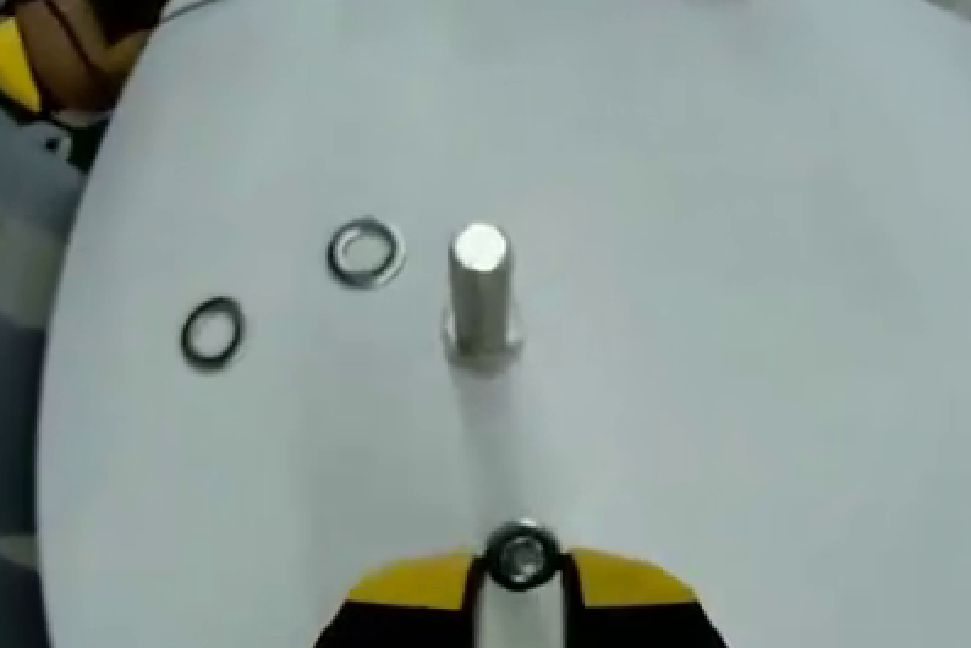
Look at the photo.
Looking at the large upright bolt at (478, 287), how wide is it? 0.8 inches.
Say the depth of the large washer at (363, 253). 8.9 inches.
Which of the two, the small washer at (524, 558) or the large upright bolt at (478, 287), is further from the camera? The large upright bolt.
